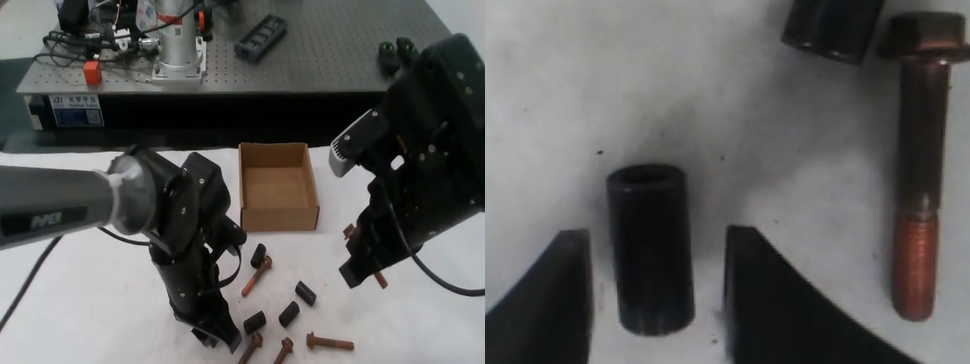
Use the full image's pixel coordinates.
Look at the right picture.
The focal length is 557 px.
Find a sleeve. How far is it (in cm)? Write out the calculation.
Position in the image: (652, 251)
Edges: (645, 164), (658, 336)
Span in pixels = sqrt((658 - 645)^2 + (336 - 164)^2) = 172 px
Actual span: about 3.9 cm
Distance from the camera = focal length * actual span / span in pixels = 557 * 3.9 / 172 = 12.6 cm
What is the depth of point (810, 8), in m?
0.118
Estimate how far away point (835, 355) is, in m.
0.071
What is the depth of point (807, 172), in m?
0.140
